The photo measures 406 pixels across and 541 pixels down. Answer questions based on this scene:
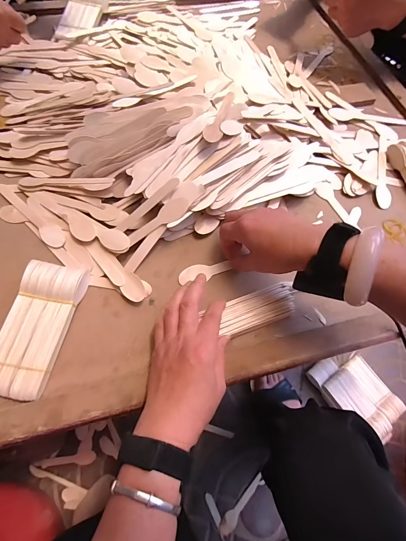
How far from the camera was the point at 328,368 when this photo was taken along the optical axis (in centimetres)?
77.8

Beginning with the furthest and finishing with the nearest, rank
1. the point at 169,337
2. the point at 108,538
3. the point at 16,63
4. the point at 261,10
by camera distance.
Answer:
the point at 261,10 > the point at 16,63 > the point at 169,337 > the point at 108,538

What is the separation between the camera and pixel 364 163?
519 millimetres

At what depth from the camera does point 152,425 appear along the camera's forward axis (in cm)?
27.5

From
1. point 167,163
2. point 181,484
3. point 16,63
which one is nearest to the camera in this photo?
point 181,484

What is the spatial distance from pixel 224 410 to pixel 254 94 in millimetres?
736

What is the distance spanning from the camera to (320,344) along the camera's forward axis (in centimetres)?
37.2

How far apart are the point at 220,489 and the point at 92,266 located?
61.6 centimetres

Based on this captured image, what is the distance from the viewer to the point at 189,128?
43.7 cm

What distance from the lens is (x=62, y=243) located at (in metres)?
0.418

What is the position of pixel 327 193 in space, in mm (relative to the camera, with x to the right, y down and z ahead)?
(203, -127, 492)

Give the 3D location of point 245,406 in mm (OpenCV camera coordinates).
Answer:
(108, 341, 764)

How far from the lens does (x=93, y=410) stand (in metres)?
0.326

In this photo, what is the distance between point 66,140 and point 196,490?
0.767m

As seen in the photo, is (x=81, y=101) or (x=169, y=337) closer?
(x=169, y=337)

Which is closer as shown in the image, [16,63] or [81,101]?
[81,101]

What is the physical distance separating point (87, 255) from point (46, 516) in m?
0.626

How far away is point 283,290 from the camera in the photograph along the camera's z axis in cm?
40.1

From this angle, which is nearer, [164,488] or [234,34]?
[164,488]

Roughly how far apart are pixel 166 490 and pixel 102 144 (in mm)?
434

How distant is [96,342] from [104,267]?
99mm

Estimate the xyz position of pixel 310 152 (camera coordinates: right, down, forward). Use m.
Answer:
(0.181, -0.199, 0.501)

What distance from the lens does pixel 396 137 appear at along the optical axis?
0.558 metres
